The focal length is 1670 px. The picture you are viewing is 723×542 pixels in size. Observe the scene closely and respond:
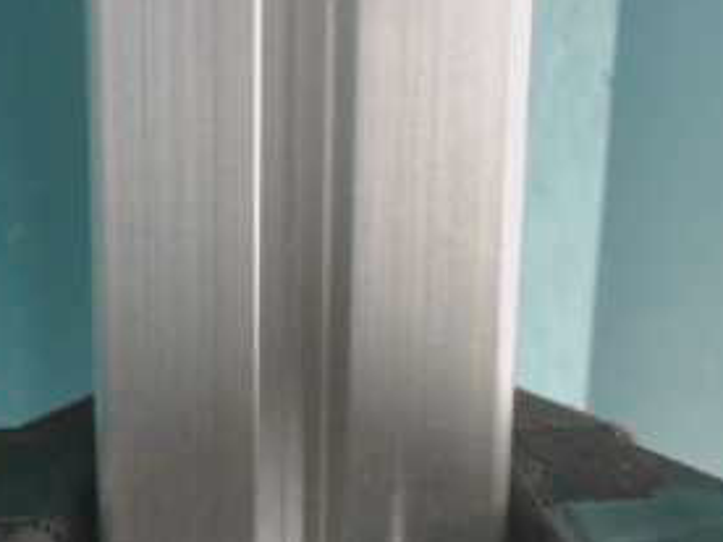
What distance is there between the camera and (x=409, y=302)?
0.352 feet

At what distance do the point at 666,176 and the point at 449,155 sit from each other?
0.377 ft

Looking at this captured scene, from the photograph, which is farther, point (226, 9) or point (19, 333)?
point (19, 333)

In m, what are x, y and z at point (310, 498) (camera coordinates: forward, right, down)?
(0.115, -0.004, 0.016)

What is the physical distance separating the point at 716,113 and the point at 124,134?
0.125 m

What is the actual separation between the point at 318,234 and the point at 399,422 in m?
0.014

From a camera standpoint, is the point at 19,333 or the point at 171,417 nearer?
the point at 171,417

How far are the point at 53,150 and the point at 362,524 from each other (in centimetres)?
11.2

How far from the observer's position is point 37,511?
4.00 inches

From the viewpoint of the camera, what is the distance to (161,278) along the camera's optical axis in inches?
4.20

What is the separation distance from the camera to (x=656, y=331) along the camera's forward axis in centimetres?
22.0

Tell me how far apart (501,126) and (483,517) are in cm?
2.6

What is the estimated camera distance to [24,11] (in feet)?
0.676

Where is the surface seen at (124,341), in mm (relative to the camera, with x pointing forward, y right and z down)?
(107, -15, 5)

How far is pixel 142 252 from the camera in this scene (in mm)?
106

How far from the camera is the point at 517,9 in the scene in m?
0.105

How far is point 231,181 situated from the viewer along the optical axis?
10.6cm

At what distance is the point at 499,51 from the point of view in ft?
0.344

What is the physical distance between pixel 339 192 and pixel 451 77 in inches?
0.40

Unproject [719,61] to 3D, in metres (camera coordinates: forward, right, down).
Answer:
(0.212, 0.045, -0.026)
